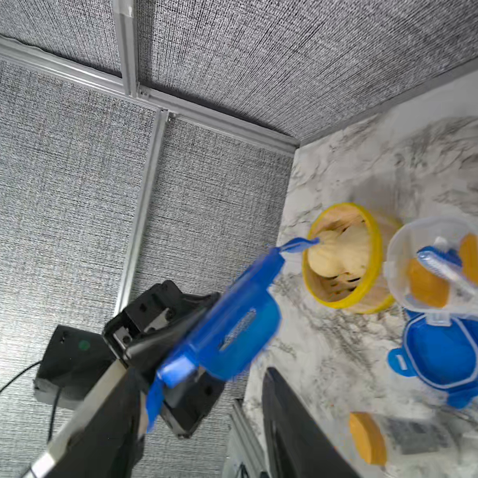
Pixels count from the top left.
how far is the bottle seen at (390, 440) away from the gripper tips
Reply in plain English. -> The bottle seen at (390, 440) sits 29.7 centimetres from the gripper's fingertips.
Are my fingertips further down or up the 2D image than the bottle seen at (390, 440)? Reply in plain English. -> The fingertips are further up in the 2D image.
